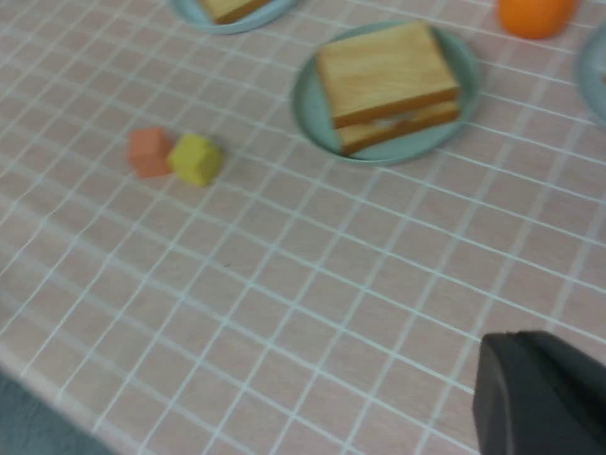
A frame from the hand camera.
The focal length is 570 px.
Compute the depth of the point at [153, 402] in camera coordinates. (Unit: cm)
The depth is 47.5 centimeters.
How far away from the viewer does the point at [24, 332] sit? (Unit: cm)
Its depth is about 53.3 centimeters.
Range to the point at [556, 395]? (Unit: cm)
About 9.0 centimeters from the camera.
The point at [559, 378]: less than 5 centimeters from camera?
no
